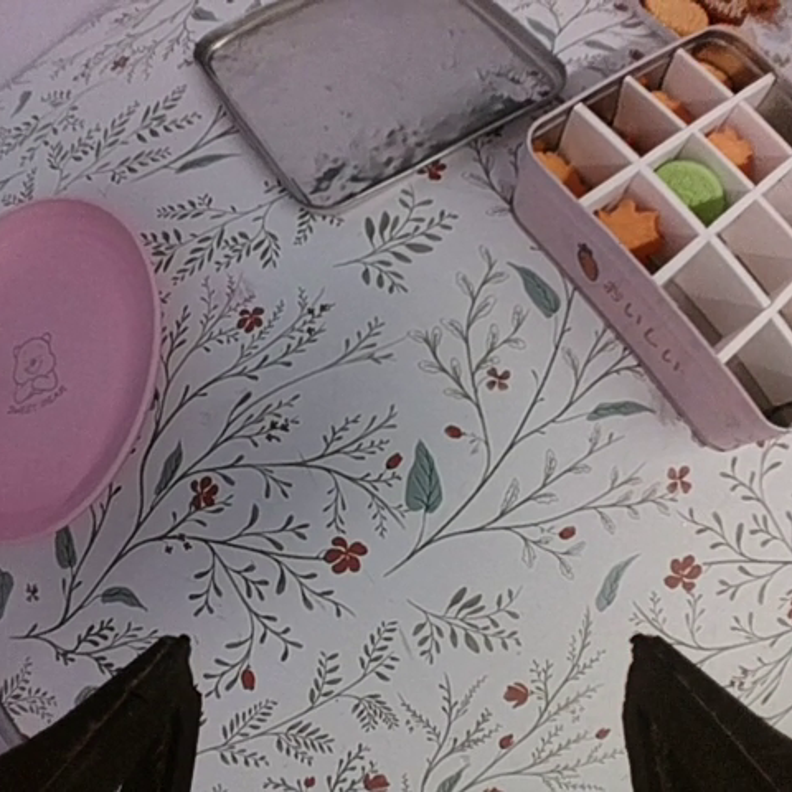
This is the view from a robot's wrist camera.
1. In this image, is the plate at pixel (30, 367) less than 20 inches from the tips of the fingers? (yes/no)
Yes.
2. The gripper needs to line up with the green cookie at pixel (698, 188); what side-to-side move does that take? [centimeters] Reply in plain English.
Taken left-right from the claw, the green cookie at pixel (698, 188) is located 14.3 centimeters right.
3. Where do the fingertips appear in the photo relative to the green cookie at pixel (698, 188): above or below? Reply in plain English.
In the photo, the fingertips are below the green cookie at pixel (698, 188).
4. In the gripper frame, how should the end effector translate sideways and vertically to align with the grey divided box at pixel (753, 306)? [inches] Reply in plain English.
To line the gripper up with the grey divided box at pixel (753, 306) in its own frame, it should move 6.1 inches right and 1.0 inches up.
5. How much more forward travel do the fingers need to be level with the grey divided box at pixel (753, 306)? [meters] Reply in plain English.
To be level with the grey divided box at pixel (753, 306), the gripper must still advance 0.155 meters.
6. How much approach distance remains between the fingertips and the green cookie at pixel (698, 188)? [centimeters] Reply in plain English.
Along the tool axis, the green cookie at pixel (698, 188) sits beyond the tool tip by 20.1 centimeters.
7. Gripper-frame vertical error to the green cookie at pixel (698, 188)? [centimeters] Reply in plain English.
In the gripper's frame, the vertical correction needed to align with the green cookie at pixel (698, 188) is 7.2 centimeters up.
